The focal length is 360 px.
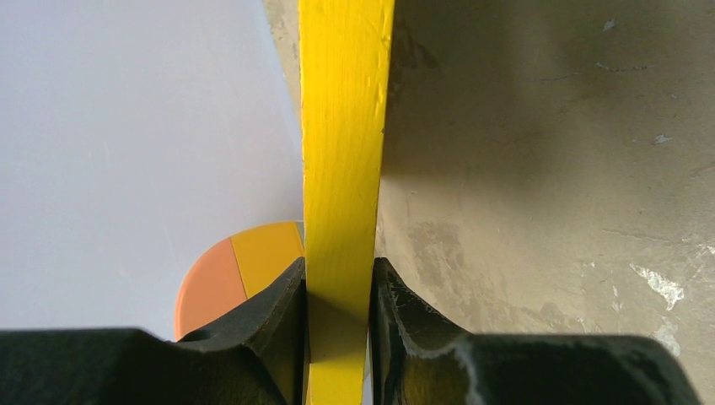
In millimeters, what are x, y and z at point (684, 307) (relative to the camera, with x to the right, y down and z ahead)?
(184, 58, 205)

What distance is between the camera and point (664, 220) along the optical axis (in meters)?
0.20

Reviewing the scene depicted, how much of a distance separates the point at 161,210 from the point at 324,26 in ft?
1.76

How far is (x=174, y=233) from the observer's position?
534 mm

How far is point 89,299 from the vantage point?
0.47 metres

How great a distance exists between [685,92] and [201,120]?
1.915 feet

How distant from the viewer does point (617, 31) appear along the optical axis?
0.20 meters

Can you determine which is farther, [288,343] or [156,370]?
[288,343]

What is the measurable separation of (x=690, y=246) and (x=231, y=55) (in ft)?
2.12

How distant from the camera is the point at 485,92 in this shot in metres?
0.28

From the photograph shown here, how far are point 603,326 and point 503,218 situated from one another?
10.2cm

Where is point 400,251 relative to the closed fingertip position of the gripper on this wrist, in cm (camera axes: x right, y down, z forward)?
(5.4, 2.9, 29.0)

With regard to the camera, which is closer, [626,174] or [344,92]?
[344,92]

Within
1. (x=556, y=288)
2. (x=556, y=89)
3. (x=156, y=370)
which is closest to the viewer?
(x=156, y=370)

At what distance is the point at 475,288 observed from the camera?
345 millimetres

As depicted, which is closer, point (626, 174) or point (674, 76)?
point (674, 76)

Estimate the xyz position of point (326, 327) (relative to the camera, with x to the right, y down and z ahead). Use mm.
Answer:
(-12, 39, 116)

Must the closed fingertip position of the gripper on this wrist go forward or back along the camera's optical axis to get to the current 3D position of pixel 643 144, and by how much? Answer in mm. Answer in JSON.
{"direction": "forward", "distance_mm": 55}

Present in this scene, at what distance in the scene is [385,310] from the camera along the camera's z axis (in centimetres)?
9.1

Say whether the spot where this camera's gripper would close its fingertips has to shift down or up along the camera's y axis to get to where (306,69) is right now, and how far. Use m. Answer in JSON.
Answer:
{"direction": "up", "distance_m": 0.056}

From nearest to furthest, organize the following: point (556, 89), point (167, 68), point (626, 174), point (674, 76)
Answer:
point (674, 76) < point (626, 174) < point (556, 89) < point (167, 68)

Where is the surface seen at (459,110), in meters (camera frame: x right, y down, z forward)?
(0.083, -0.082, 0.311)

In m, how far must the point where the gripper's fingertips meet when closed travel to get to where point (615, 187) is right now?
0.18

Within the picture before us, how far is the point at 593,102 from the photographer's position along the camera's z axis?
22.0cm

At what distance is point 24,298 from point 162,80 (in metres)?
0.35

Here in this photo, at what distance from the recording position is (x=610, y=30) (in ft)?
0.67

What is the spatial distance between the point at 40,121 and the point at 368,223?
58.9 centimetres
